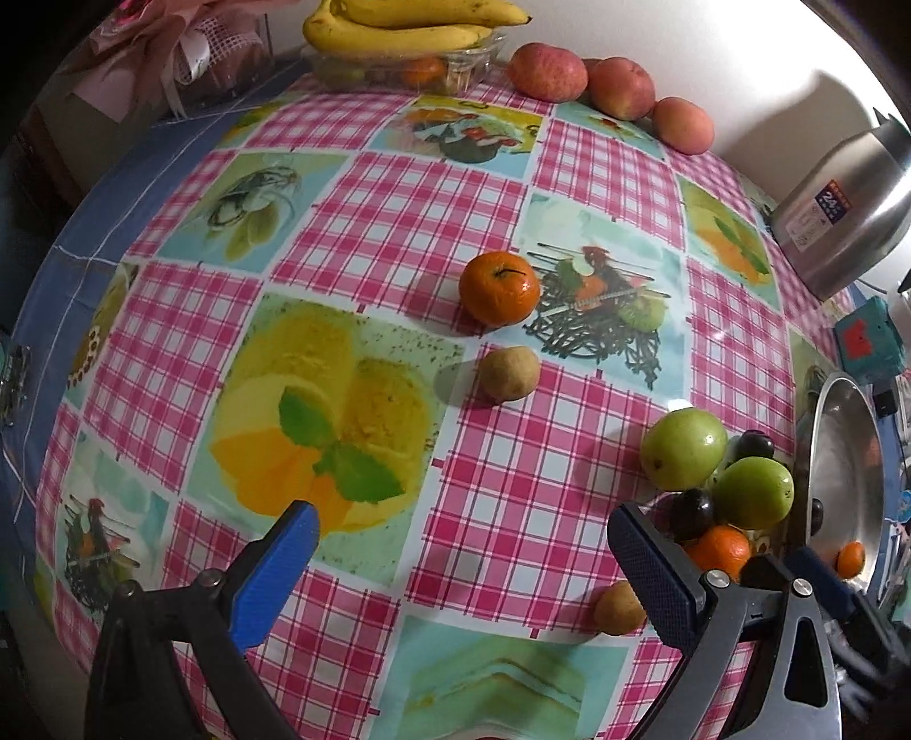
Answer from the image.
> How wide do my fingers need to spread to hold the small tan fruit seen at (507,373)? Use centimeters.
2.6
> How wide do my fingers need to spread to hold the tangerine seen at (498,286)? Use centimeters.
3.7
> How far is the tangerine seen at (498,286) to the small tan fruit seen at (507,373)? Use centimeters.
3.8
